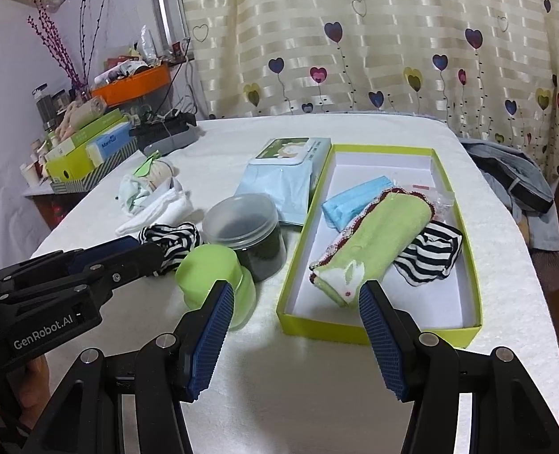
Input: Need to know if the white table near column 295, row 408 is further from the camera than the rolled green towel near column 373, row 237. (yes/no)
Output: No.
Input: What is the range offset of the spot at pixel column 138, row 157 behind the green box near column 344, row 331?
Output: 17.3 inches.
Input: how far away is the striped sock near column 431, row 255 from the camera in this shot
Output: 7.8 inches.
Input: Compare the spot at pixel column 404, row 112 with the blue mask near column 355, row 197: which one is closer to the camera?
Output: The blue mask near column 355, row 197.
Input: I want the one farther from the camera, the spot at pixel column 119, row 154 or the spot at pixel column 380, row 381.
Output: The spot at pixel column 119, row 154.
Input: Say the depth of the spot at pixel column 143, row 178.
Output: 15.9 inches.
Input: Is the spot at pixel column 230, row 127 or the spot at pixel column 263, row 218 the nearer one?
Output: The spot at pixel column 263, row 218.
Input: Based on this photo, what's the distance between the striped sock near column 431, row 255 and the blue mask near column 355, row 197?
Output: 4.0 inches.
